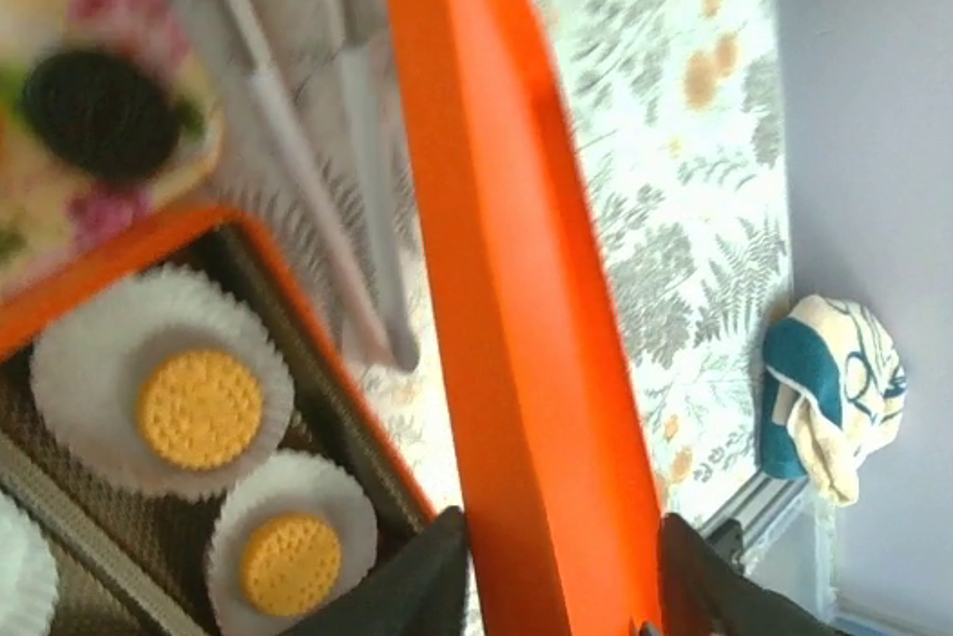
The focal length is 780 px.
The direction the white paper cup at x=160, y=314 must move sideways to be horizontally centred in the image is right.
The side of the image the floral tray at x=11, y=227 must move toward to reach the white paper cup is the right.
